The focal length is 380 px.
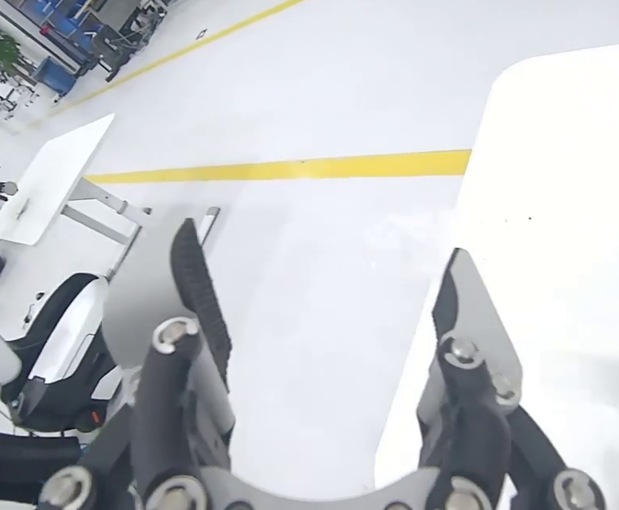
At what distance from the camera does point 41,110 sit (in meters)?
6.169

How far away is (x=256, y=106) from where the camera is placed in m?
2.115

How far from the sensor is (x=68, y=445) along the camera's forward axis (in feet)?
4.865

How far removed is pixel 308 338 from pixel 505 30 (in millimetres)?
1320

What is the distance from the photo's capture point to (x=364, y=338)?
113.4 cm

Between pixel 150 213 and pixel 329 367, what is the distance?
5.295ft

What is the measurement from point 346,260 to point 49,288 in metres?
2.315

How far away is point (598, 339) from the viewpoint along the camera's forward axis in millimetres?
325

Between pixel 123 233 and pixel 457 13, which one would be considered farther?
pixel 123 233

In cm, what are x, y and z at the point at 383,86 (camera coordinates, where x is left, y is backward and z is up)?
(-31.3, -158.3, 71.3)

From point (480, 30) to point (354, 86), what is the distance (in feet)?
1.791

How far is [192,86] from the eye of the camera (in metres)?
2.779

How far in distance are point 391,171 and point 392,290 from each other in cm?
45.6

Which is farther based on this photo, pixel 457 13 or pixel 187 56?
pixel 187 56

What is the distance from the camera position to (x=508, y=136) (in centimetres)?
46.9

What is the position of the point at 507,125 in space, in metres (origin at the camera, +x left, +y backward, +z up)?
(-0.257, -0.477, 0.169)

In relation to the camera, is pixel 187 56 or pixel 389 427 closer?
pixel 389 427

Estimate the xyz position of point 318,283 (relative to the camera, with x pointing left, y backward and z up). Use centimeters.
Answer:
(-3.1, -132.1, -10.0)

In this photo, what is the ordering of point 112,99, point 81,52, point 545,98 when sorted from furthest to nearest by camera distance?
point 81,52
point 112,99
point 545,98

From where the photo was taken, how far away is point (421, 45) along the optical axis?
1.552 metres

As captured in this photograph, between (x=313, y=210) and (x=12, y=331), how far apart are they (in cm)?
255.9

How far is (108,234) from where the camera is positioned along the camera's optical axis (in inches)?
81.09

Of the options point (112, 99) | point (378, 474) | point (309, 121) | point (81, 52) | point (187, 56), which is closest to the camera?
point (378, 474)
